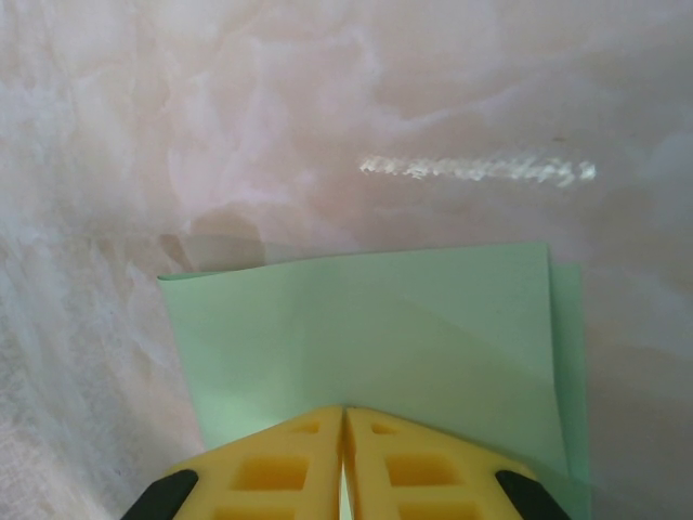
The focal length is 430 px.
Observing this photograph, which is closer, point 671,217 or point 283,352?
point 671,217

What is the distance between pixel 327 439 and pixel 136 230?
0.274 feet

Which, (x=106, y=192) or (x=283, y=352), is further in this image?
(x=106, y=192)

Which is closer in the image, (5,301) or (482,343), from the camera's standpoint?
(482,343)

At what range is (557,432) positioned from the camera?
66 mm

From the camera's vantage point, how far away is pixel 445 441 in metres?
0.07

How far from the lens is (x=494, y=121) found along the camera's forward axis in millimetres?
61

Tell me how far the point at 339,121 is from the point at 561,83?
3.5cm

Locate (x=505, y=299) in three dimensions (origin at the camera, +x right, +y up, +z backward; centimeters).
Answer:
(2.4, -0.5, -6.5)

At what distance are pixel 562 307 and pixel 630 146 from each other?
2.3 centimetres

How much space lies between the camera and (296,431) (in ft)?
0.25

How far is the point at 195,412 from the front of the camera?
0.12 m

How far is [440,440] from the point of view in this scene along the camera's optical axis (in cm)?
7.3

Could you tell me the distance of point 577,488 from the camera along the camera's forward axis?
2.62 inches

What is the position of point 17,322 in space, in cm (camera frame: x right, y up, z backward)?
(-15.7, -2.7, -20.0)

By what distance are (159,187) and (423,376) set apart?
3.18 inches

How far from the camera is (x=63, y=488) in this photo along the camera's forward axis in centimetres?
22.5

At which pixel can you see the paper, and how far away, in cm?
[379,336], 8.0 cm
